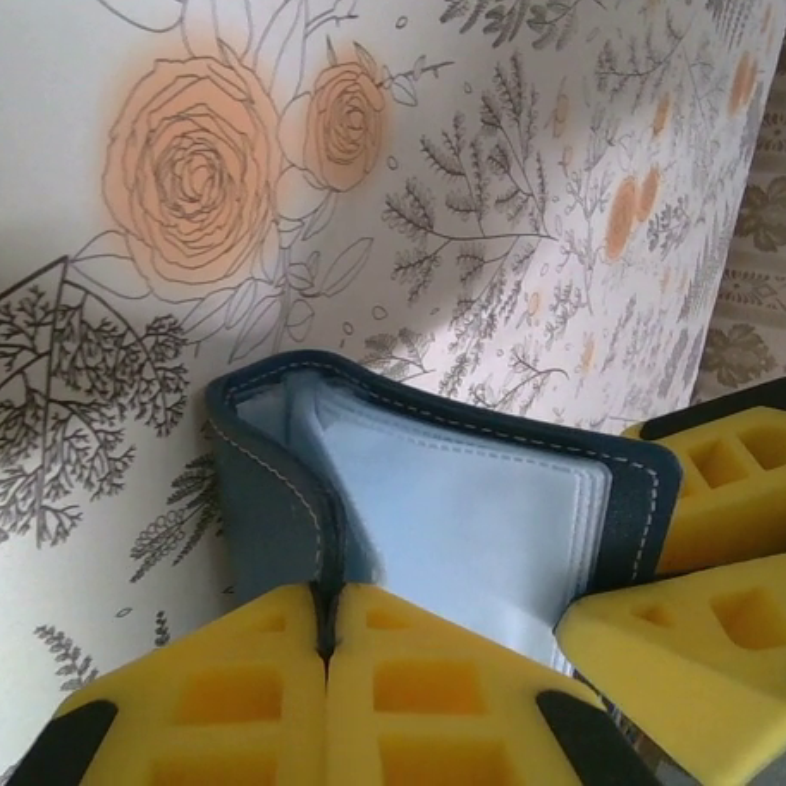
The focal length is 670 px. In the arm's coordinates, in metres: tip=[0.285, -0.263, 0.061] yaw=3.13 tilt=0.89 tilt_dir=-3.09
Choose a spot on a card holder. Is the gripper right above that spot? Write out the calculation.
Card holder: at (484, 515)
Spot straight below the gripper: (119, 503)
Error right in the image ≈ 0.042 m
Error up in the image ≈ -0.004 m
Image right, in the arm's axes = (cos(yaw), sin(yaw)) = (cos(3.13), sin(3.13)) = (-1.000, 0.012)
Image up, in the arm's axes = (-sin(yaw), cos(yaw)) = (-0.012, -1.000)
Move = error right · image right + error up · image up = 0.042 · (-1.000, 0.012) + (-0.004) · (-0.012, -1.000) = (-0.042, 0.005) m
Target = tip + move = (0.285, -0.263) + (-0.042, 0.005) = (0.243, -0.258) m
Distance to move = √((-0.042)² + 0.005²) = 0.042 m
Lined up (within 0.02 m)? 0.042 ≥ 0.02, so no
